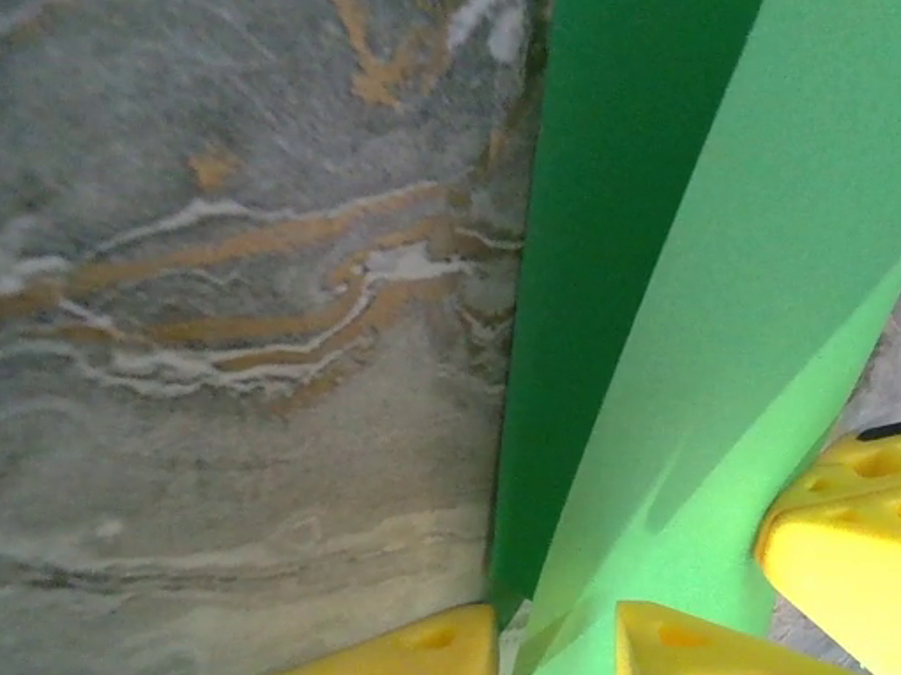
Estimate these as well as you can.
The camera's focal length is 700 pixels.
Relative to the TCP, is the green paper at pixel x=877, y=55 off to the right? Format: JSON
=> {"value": true}
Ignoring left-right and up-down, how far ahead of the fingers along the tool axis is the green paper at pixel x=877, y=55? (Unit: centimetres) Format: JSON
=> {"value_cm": 3.2}
